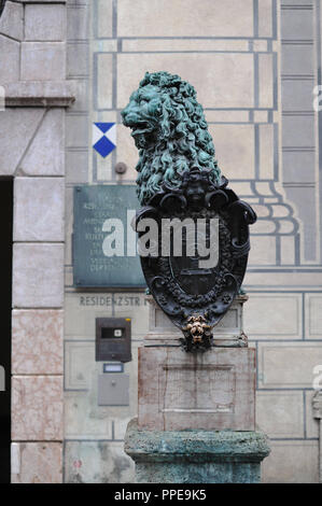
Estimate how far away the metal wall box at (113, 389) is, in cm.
1350.8
